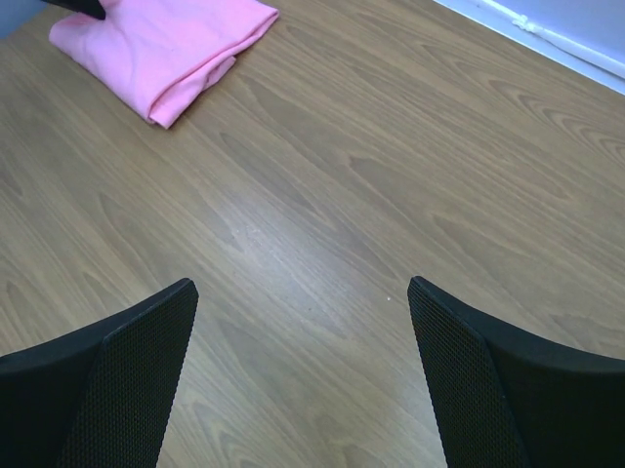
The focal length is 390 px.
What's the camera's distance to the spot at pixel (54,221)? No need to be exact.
Approx. 0.44 m
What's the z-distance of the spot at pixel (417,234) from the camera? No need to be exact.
Approx. 0.37 m
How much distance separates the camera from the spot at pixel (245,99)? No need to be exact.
Approx. 0.46 m
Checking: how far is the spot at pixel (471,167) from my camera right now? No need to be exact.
Approx. 0.39 m
